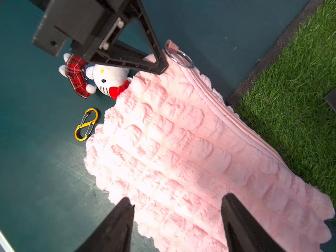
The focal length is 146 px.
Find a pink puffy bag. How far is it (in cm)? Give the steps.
Location: (190, 146)
Edge pixels: (154, 246), (261, 137)
Apparent span = √((261 − 154)² + (246 − 137)²) = 153 px
Real span ≈ 16.4 cm
Depth = focal length × real span / apparent span = 146 × 16.4 / 153 = 15.6 cm
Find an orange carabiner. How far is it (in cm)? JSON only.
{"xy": [86, 124], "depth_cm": 23.5}
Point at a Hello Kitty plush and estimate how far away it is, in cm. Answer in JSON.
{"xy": [104, 76], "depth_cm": 20.4}
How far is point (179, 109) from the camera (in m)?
0.17
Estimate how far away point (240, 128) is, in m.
0.16
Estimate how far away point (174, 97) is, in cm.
17.1
